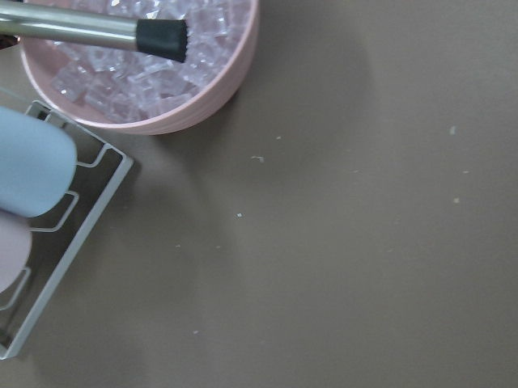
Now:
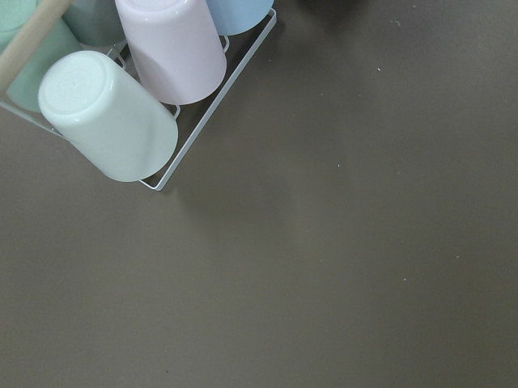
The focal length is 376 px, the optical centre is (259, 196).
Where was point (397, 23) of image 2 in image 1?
[261, 158]
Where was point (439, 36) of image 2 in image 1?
[307, 173]
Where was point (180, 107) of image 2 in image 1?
[36, 262]
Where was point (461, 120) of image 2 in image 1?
[333, 277]
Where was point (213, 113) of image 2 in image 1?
[68, 269]
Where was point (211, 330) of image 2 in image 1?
out of view
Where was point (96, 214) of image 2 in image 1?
out of view
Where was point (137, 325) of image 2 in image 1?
out of view
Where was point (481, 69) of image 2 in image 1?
[356, 211]
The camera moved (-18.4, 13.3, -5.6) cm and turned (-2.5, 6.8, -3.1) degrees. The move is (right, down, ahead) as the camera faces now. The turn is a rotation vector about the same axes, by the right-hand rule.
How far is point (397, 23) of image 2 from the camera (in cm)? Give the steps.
Match in image 1: (261, 158)
Lens distortion: small
With the camera's turn undone = (261, 158) rotated by (2.5, -6.8, 3.1) degrees = (219, 140)
Parallax in x = 219 − 397 = -178 px
Pixels from centre = 219 − 259 = -40 px
Depth = (focal length × move right − pixels from centre × move ahead) / parallax = (376 × (-18.4) − (-40) × (-5.6)) / (-178) = (-6918.4 − 224) / (-178) = -7142.4 / (-178) = 40.1 cm
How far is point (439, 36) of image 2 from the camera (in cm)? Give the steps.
Match in image 1: (307, 173)
Lens distortion: small
With the camera's turn undone = (307, 173) rotated by (2.5, -6.8, 3.1) degrees = (264, 158)
Parallax in x = 264 − 439 = -175 px
Pixels from centre = 264 − 259 = 5 px
Depth = (focal length × move right − pixels from centre × move ahead) / parallax = (376 × (-18.4) − 5 × (-5.6)) / (-175) = (-6918.4 − (-28)) / (-175) = -6890.4 / (-175) = 39.4 cm
